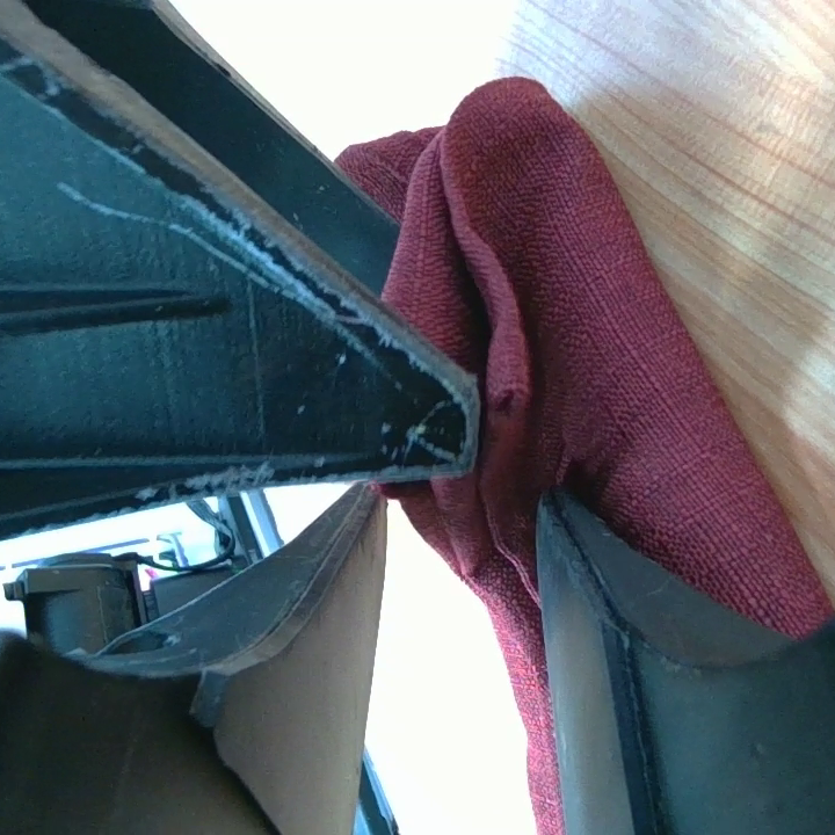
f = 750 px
| fingertip plane to the cloth at (523, 282) (m) | 0.026 |
| sideways alignment to the cloth at (523, 282) (m) | right by 0.012 |
